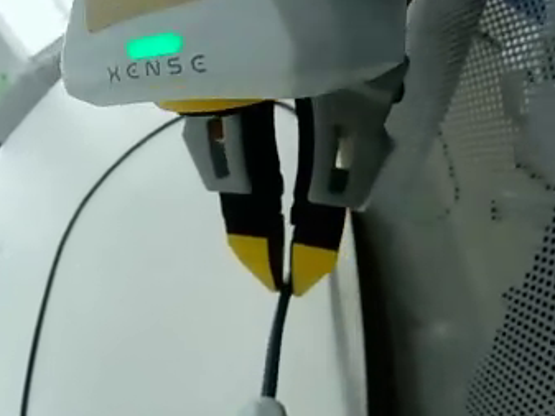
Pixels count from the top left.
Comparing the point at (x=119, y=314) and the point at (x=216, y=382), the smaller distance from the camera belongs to the point at (x=216, y=382).
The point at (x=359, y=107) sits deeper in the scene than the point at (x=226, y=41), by 6 centimeters.
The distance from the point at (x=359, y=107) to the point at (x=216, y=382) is 19 centimeters.
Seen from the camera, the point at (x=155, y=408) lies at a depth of 21 centimeters.
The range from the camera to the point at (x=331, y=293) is 23 centimeters.
